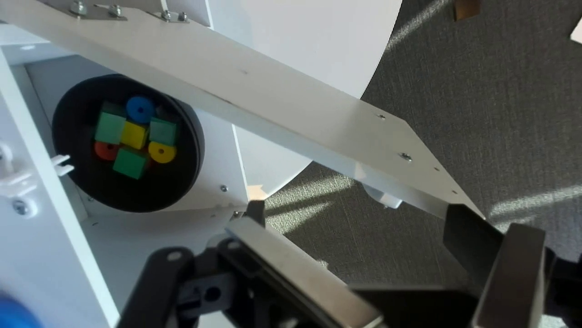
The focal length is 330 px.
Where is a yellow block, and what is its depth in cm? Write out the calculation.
Location: (134, 135)
Edges: (122, 132), (146, 139)
Apparent size = √((146 − 122)² + (139 − 132)²) = 25 px
Actual size ≈ 3.0 cm
Depth = focal length × actual size / apparent size = 330 × 3.0 / 25 = 39.6 cm
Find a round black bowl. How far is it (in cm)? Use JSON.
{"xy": [148, 194], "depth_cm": 43.6}
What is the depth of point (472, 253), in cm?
13.9
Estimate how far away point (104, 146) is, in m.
0.43
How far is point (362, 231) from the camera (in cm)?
144.0
